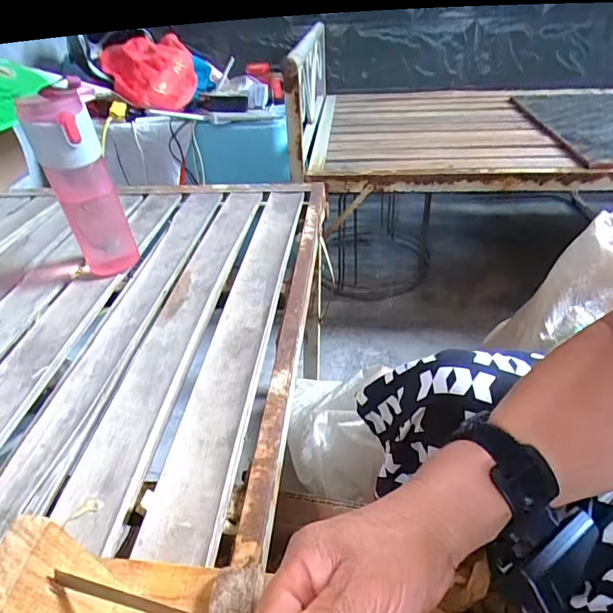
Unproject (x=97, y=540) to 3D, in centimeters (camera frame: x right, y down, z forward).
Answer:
(-15.2, 17.1, 33.4)

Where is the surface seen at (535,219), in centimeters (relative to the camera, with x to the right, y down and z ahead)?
(79.3, -29.9, 158.6)

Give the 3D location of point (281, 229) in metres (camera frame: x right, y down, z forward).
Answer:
(-0.037, -0.116, 0.691)

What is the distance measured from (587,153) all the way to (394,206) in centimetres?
67.8

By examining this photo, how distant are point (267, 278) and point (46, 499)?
0.33 metres

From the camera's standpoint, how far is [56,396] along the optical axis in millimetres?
448

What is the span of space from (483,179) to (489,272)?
411 millimetres

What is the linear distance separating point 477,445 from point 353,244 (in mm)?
1208

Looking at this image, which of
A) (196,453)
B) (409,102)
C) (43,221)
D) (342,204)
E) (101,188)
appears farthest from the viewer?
(409,102)

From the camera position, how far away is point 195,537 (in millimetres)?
336

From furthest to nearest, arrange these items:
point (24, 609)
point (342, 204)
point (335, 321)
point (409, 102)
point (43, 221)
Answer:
point (409, 102), point (335, 321), point (342, 204), point (43, 221), point (24, 609)

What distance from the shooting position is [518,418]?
28.5cm

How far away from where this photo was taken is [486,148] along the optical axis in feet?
3.44

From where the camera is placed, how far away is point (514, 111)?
131.4 centimetres

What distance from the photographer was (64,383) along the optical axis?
0.46m

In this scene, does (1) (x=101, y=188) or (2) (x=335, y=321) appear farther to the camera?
(2) (x=335, y=321)

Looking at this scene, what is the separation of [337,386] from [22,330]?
531 mm

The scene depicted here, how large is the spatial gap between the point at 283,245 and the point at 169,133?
2.250ft

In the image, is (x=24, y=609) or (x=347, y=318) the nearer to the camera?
(x=24, y=609)

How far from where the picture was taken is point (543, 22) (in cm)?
152.7

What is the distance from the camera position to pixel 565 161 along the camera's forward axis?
984 mm

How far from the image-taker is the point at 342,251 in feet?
4.65

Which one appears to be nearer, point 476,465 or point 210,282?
point 476,465
